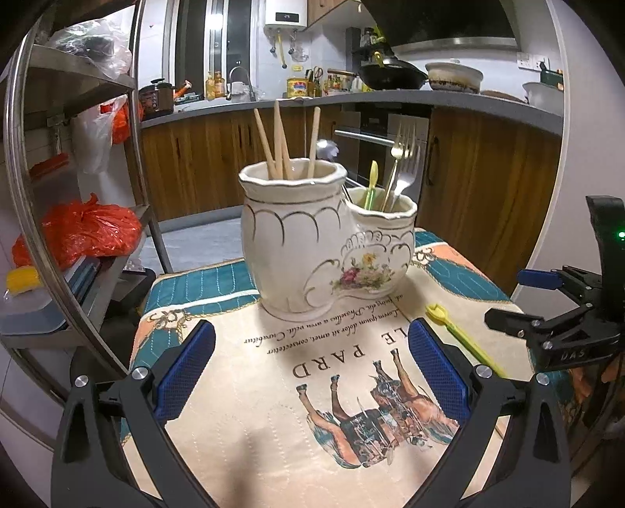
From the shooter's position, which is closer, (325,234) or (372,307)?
(325,234)

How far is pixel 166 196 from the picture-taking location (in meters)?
1.347

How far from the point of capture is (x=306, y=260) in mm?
174

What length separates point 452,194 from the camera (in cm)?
57.1

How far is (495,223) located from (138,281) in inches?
42.00

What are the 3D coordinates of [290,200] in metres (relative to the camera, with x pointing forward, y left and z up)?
(0.156, 0.013, 0.037)

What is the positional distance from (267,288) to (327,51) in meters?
2.073

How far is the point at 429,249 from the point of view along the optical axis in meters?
0.325

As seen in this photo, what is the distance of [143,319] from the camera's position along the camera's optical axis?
21.0 cm

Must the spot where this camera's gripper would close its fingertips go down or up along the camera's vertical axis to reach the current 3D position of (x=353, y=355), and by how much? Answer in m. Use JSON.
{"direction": "down", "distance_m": 0.049}

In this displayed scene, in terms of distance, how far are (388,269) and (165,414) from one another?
20.4cm

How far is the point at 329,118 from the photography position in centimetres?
112.6

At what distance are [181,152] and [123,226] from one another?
1049 millimetres

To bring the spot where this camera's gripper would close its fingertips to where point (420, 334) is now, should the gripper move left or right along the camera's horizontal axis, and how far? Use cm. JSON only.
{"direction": "right", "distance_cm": 5.1}

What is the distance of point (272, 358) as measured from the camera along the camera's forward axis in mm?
186

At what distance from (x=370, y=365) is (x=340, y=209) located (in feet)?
0.421

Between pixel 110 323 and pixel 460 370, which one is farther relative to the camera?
pixel 110 323

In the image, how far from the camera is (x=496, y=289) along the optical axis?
24.8 centimetres

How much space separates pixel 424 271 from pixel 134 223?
0.623 m

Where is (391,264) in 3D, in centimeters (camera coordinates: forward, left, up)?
(21.4, -7.6, -0.7)

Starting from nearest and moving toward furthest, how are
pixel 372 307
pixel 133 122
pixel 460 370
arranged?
pixel 460 370
pixel 372 307
pixel 133 122

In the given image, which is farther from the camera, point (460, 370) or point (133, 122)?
point (133, 122)

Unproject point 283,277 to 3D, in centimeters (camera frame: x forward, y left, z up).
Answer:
(18.2, 2.0, -1.6)

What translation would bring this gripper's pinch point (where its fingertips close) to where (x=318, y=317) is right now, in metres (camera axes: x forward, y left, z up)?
(0.097, -0.008, -0.024)

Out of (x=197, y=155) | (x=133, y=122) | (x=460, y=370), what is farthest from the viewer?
(x=197, y=155)

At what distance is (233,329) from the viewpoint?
0.210 meters

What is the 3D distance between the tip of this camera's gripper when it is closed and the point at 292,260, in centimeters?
5.5
